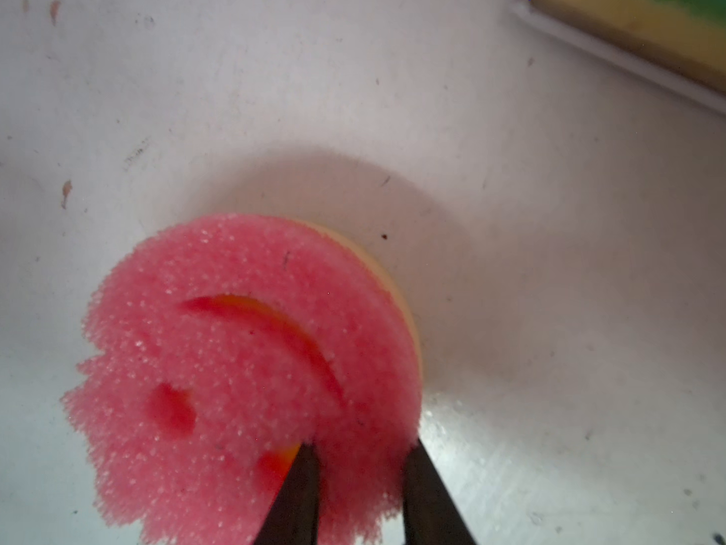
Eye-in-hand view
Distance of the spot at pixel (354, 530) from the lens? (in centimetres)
About 8.3 centimetres.
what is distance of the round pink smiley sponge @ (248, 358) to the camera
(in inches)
3.4 inches, roughly.
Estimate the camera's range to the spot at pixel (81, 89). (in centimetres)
Looks like 12.4 centimetres.
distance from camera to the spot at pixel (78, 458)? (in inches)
It's roughly 5.8 inches from the lens.
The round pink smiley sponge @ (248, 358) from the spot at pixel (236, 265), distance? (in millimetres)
roughly 23 millimetres
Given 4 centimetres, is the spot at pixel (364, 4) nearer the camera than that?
no
